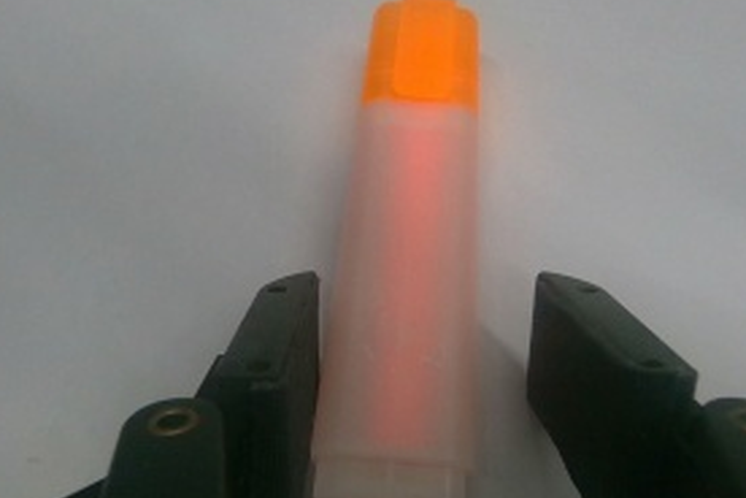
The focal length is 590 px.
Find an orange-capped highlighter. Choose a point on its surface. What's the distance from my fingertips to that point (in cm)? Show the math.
Where the fingertips would meet: at (409, 315), depth ~ 11.2 cm
Orange-capped highlighter: at (398, 369), depth ~ 9.8 cm
Forward = object depth - fingertip depth = 9.8 - 11.2 = -1.4 cm
Right of the fingertips ~ -0.3 cm
Down from the fingertips ~ 0.8 cm
Distance = sqrt(forward**2 + right**2 + down**2) = sqrt((-1.4)**2 + (-0.3)**2 + 0.8**2) = 1.6 cm
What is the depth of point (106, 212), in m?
0.130
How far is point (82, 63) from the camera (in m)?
0.155
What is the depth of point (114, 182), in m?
0.134
